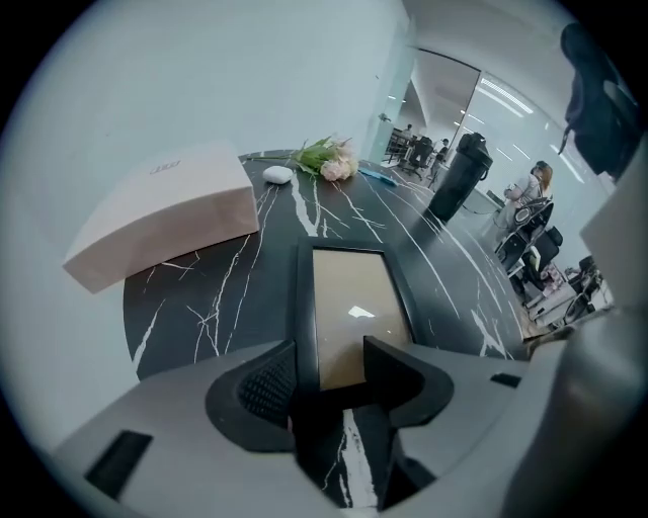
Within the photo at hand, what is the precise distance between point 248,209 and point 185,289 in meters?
0.10

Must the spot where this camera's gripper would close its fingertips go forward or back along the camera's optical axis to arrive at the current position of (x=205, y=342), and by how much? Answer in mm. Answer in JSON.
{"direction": "back", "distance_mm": 20}

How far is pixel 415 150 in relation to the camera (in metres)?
3.26

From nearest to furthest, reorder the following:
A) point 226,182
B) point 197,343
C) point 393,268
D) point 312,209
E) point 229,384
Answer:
point 229,384 → point 197,343 → point 226,182 → point 393,268 → point 312,209

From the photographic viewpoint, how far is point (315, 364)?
98mm

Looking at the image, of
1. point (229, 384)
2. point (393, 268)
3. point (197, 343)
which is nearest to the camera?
point (229, 384)

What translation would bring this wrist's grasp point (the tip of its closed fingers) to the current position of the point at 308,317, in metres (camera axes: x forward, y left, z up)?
(0.011, 0.024, 0.008)

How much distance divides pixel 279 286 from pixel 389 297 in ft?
0.35

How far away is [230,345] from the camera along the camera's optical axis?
9.4 centimetres

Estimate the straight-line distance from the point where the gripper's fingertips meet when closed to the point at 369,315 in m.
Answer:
0.04

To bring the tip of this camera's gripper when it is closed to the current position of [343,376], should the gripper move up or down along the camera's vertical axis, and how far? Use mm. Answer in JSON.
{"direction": "down", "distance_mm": 30}

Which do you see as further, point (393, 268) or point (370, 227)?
point (370, 227)

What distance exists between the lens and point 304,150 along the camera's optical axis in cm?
31.3

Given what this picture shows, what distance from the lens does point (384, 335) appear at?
121 mm

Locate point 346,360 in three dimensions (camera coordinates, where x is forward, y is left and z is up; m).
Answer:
(0.104, -0.014, -0.075)

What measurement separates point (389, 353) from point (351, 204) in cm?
23.7

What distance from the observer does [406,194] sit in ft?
1.20

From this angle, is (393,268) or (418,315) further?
(393,268)

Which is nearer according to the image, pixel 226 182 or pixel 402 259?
pixel 226 182

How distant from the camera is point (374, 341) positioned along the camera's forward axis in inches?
3.40

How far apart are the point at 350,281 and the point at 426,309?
0.09 m

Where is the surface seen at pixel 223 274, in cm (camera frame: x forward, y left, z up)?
(12.8, 9.9, -1.2)

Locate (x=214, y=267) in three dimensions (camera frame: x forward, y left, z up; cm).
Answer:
(13.0, 11.2, -0.5)

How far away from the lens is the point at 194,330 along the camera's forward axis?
0.302 feet

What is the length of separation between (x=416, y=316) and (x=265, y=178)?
31.0 centimetres

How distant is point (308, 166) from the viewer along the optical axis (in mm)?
320

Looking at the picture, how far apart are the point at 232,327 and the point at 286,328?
4.2cm
